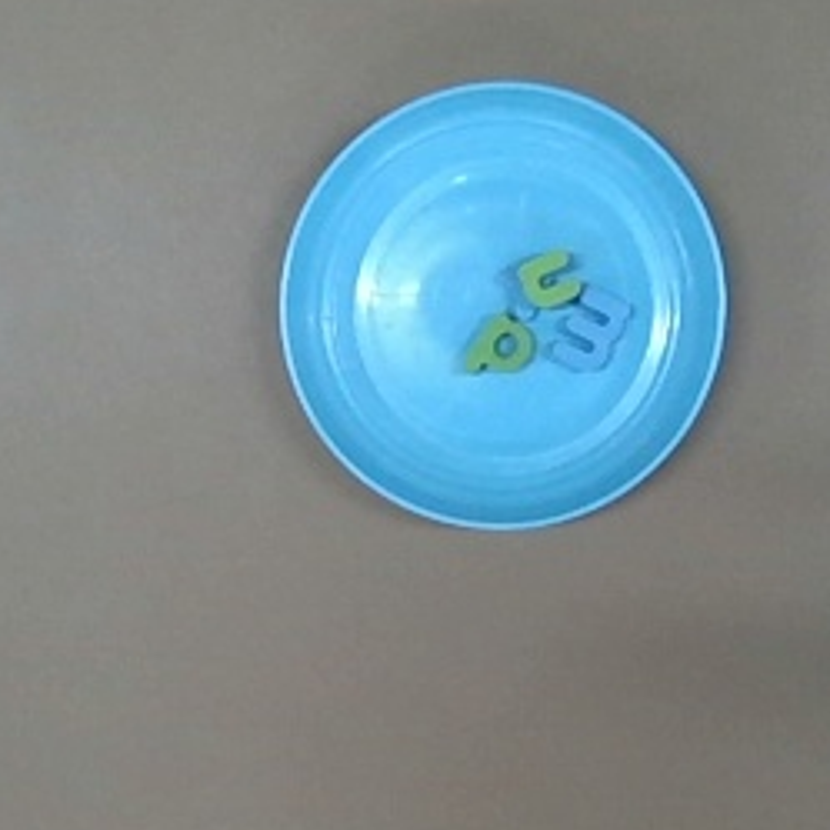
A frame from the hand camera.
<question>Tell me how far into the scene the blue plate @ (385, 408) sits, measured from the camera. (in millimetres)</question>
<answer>about 603 mm</answer>
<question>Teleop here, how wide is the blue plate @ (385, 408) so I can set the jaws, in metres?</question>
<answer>about 0.202 m</answer>
